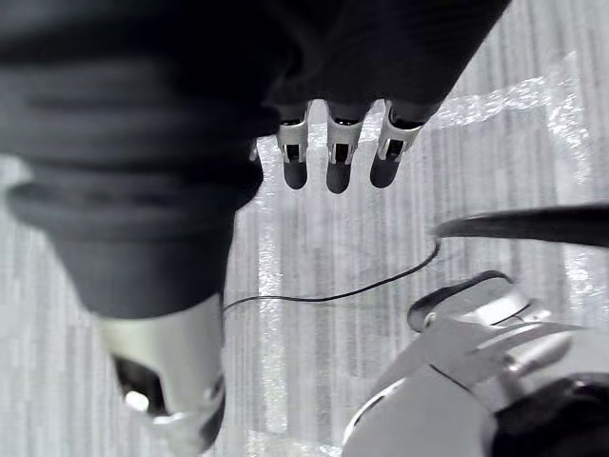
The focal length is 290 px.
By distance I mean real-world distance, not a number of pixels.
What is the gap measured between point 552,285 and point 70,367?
114.9 cm

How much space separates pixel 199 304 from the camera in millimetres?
70

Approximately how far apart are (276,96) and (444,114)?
59.0 cm

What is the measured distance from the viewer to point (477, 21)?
0.061m

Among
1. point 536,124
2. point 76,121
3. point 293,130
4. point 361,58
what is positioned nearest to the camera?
point 76,121

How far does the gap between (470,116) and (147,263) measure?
0.644 metres

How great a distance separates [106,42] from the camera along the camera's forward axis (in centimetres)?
4.1

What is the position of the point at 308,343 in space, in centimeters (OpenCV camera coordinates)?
(2.6, 22.3, 61.9)

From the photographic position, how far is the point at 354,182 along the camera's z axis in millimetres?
590

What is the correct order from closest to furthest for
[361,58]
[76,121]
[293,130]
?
[76,121], [361,58], [293,130]

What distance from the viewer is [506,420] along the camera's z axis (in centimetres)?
13.3

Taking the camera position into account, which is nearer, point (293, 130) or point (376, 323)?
point (293, 130)

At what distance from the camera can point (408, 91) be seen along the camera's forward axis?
8.6 centimetres

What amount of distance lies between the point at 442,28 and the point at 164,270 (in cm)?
8.1

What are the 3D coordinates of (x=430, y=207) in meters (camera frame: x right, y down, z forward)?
(0.256, -0.063, 0.549)

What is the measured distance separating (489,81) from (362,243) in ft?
1.253

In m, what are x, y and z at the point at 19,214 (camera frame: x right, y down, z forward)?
(-0.054, -0.005, 0.055)

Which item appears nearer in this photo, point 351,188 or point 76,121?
point 76,121

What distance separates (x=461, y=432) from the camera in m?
0.132

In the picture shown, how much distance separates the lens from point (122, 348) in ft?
0.222

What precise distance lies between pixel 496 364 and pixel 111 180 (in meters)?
0.193

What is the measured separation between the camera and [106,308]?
0.215 feet
